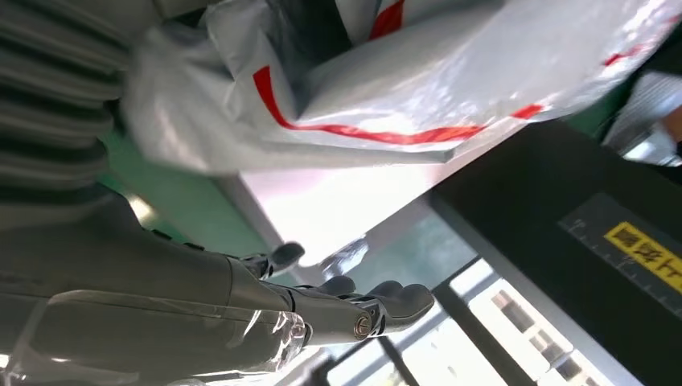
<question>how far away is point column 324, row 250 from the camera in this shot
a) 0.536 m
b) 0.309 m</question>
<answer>b) 0.309 m</answer>
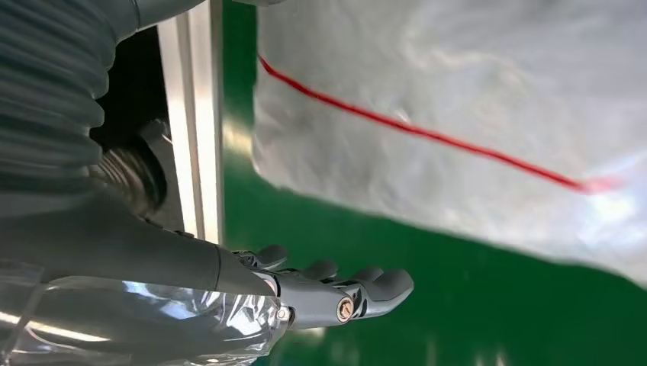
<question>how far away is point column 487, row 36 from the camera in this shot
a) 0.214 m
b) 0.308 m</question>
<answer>a) 0.214 m</answer>
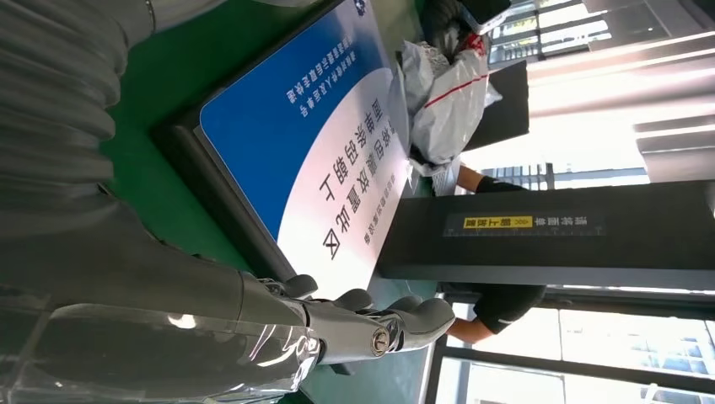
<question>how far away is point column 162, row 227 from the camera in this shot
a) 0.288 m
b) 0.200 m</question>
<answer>a) 0.288 m</answer>
